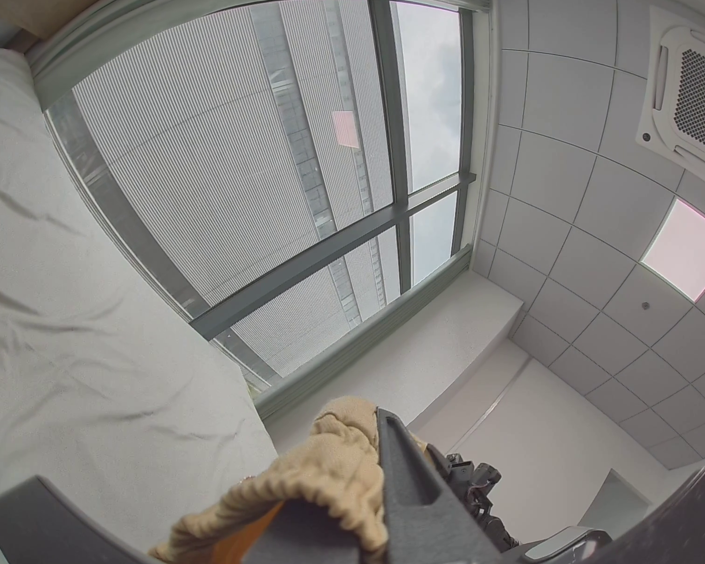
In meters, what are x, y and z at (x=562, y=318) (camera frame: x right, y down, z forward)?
(2.166, 0.372, 1.969)

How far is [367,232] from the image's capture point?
1641 mm

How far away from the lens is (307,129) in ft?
3.819

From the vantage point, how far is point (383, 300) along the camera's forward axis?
2.322 m

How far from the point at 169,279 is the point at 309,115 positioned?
3.735 ft

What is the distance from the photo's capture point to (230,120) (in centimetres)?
92.1

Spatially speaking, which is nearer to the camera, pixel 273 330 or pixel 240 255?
pixel 240 255

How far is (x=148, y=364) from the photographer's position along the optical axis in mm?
605

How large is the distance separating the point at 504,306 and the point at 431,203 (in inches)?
57.20

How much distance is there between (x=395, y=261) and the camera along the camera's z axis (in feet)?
7.063

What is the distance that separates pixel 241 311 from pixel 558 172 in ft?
8.008

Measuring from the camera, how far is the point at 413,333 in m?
2.340

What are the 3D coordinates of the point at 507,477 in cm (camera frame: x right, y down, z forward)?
(159.3, 203.6, 177.0)

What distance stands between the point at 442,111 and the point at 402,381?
7.553 feet

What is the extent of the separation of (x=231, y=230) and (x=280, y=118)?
628mm

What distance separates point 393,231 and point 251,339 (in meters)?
1.352

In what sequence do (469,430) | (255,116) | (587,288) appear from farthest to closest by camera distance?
1. (469,430)
2. (587,288)
3. (255,116)

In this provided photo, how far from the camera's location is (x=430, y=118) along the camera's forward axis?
1.578 m

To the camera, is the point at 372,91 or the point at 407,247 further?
the point at 407,247

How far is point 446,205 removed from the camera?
87.19 inches

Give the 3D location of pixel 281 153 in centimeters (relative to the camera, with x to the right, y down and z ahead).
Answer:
(-37.4, -67.4, 115.8)

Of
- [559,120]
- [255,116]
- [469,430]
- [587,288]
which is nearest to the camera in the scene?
[255,116]
